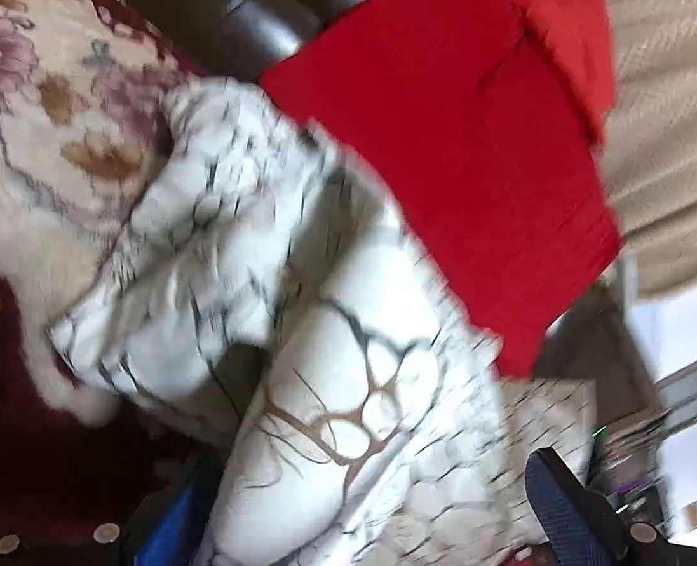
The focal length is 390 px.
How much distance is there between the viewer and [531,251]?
0.787m

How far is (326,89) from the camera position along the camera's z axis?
1.811 feet

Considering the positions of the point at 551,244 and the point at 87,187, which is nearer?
the point at 87,187

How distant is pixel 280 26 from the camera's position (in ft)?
1.581

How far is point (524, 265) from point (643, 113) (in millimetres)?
724

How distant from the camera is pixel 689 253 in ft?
3.471

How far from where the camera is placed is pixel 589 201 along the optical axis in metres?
0.778

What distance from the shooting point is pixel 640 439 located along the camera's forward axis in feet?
3.192

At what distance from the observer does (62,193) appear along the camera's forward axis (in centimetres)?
16.5

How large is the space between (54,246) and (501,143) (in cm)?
76.7

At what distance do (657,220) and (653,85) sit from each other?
0.481 meters

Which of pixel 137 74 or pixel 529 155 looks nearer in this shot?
pixel 137 74

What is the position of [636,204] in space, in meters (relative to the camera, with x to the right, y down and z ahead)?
(0.940, -0.300, 1.019)

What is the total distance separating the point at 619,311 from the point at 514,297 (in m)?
0.658

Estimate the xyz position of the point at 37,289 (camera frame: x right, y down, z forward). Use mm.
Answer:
(-143, -3, 137)

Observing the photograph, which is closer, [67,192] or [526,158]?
[67,192]

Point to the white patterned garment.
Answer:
[348,414]

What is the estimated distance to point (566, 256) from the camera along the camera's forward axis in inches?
32.47
